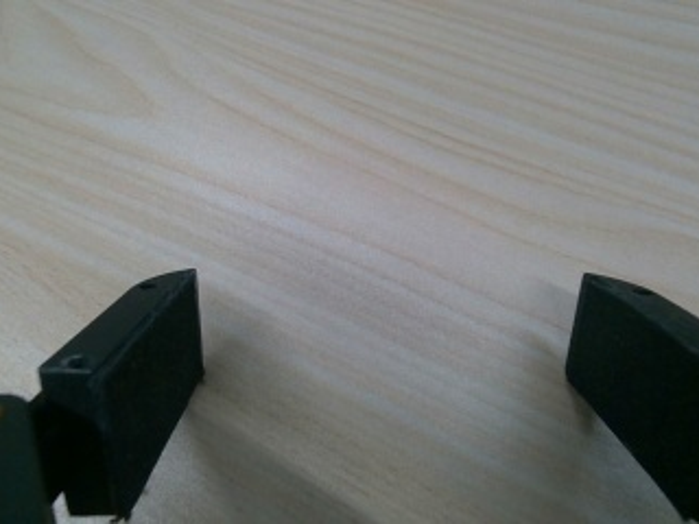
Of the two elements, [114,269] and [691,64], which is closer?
[114,269]

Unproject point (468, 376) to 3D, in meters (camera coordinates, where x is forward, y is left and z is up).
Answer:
(0.106, -0.026, -0.026)

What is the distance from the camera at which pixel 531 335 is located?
0.111 metres

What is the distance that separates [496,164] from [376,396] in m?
0.074

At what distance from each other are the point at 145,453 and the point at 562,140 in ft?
0.435

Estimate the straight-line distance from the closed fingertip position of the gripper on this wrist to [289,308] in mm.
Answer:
21

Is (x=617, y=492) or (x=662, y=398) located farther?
(x=617, y=492)

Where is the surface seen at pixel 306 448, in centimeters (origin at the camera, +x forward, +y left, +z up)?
(9.9, 0.9, -3.9)

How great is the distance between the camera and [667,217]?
5.00 inches

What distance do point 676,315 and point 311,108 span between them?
0.109 meters

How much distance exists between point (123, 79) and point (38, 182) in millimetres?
43

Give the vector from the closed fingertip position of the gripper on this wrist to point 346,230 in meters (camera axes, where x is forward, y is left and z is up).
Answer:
(0.011, 0.007, 0.015)

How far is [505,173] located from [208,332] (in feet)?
0.295

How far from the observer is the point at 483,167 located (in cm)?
13.4

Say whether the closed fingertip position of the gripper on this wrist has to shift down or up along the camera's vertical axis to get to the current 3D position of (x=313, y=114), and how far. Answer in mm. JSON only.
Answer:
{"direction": "up", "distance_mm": 51}

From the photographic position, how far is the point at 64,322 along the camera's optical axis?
0.361 feet

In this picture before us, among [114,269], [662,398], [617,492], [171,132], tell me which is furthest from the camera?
[171,132]

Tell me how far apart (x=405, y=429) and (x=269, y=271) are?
0.049 metres

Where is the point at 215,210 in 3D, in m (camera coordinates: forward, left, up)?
(0.126, 0.036, 0.014)

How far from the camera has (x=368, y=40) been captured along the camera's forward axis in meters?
0.160

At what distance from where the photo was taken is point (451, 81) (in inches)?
5.93

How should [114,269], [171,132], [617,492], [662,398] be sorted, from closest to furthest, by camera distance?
1. [662,398]
2. [617,492]
3. [114,269]
4. [171,132]

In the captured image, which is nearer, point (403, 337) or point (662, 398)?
point (662, 398)

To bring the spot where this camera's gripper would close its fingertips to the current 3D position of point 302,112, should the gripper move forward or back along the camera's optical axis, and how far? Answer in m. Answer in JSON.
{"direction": "forward", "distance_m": 0.031}

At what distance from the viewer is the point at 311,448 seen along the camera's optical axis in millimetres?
99

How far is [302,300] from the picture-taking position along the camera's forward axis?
114 millimetres

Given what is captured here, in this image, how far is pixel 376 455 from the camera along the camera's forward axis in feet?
0.323
